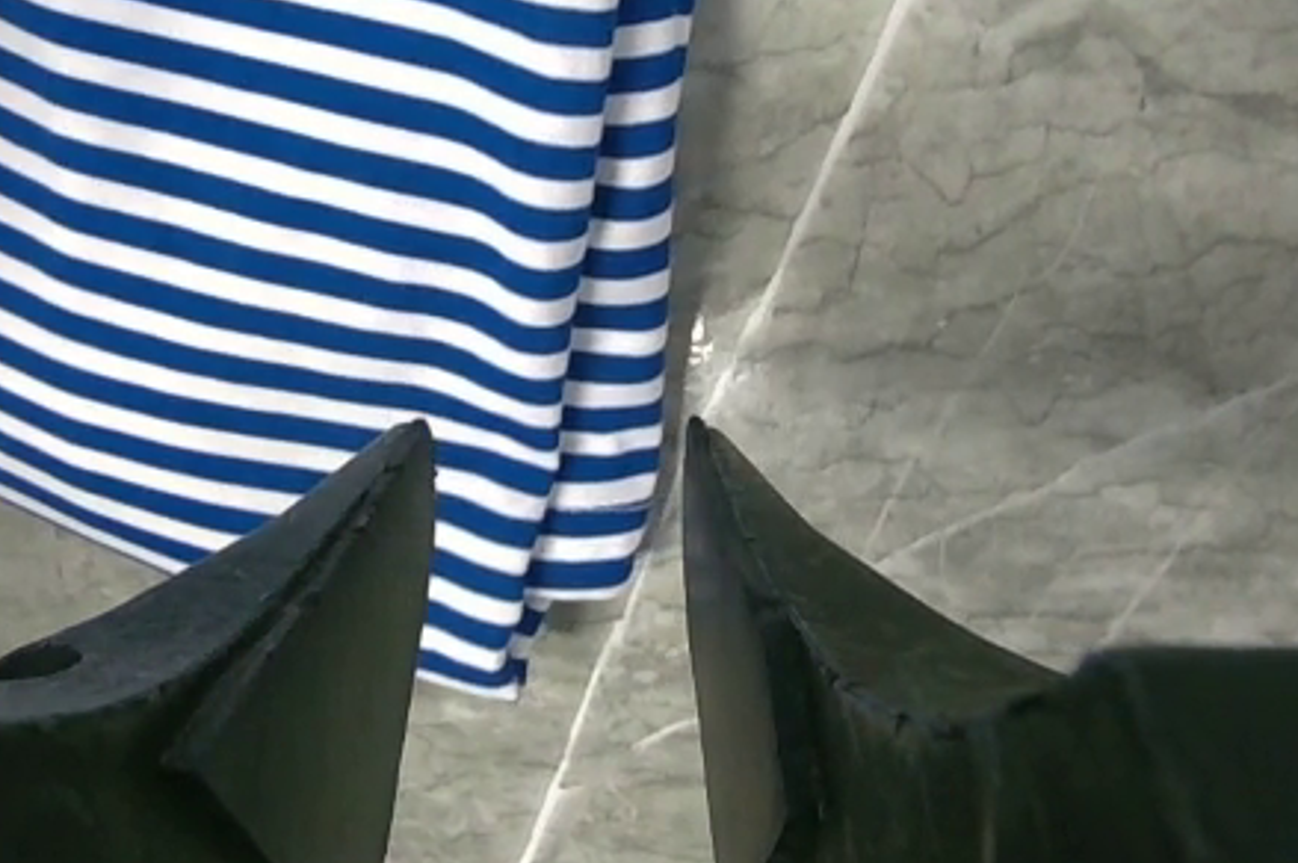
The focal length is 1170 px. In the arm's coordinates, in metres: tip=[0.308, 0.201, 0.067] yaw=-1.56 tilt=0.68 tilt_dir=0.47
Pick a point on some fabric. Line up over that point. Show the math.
Fabric: pixel (226, 137)
Where the gripper would land: (647, 362)
Error right in the picture ≈ -0.069 m
Error up in the picture ≈ 0.034 m
Picture right, in the arm's axes = (cos(yaw), sin(yaw)) = (cos(-1.56), sin(-1.56)) = (0.011, -1.000)
Picture up, in the arm's axes = (-sin(yaw), cos(yaw)) = (1.000, 0.011)
Move = error right · picture right + error up · picture up = -0.069 · (0.011, -1.000) + 0.034 · (1.000, 0.011) = (0.033, 0.069) m
New position = tip + move = (0.308, 0.201) + (0.033, 0.069) = (0.341, 0.270) m
Length of the move = √(0.033² + 0.069²) = 0.076 m
Lined up before moving (within 0.02 m)? 0.076 ≥ 0.02, so no
